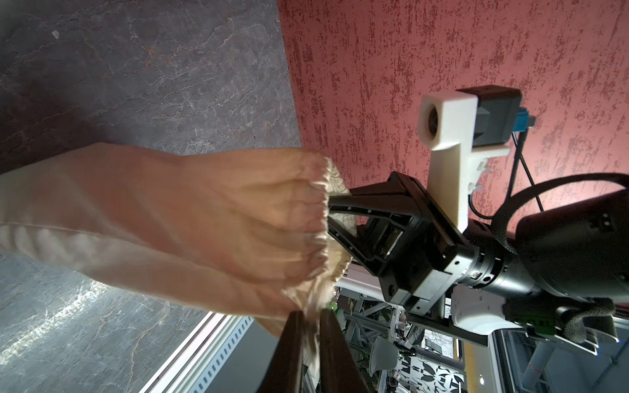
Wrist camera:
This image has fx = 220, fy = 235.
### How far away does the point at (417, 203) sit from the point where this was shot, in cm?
17.1

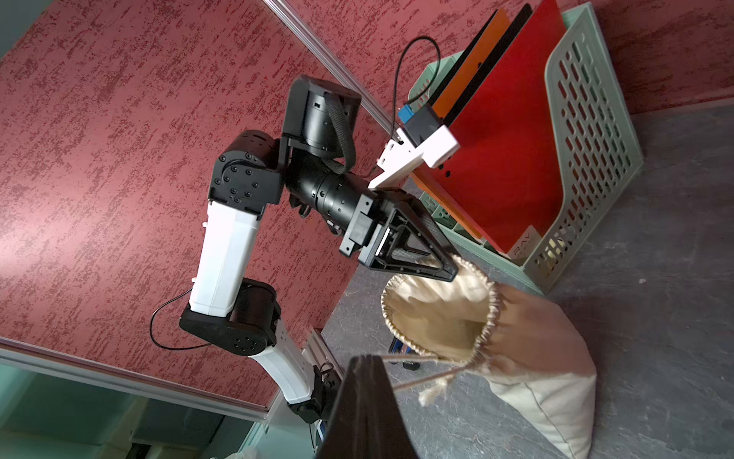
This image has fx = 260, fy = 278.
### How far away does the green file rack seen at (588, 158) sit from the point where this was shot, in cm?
36.7

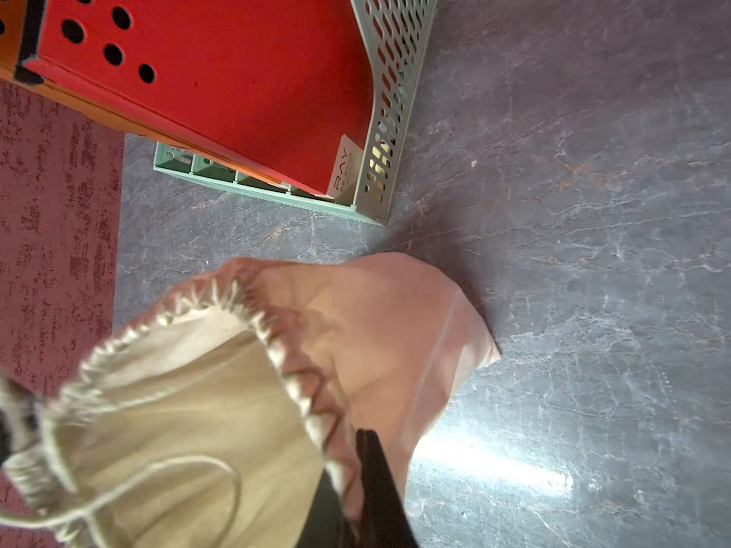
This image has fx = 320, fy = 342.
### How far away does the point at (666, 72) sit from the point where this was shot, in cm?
29.1

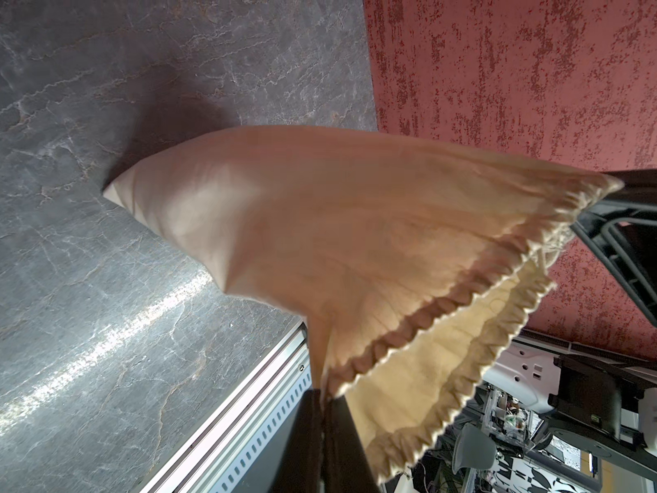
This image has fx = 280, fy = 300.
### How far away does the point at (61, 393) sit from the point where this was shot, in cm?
23.7

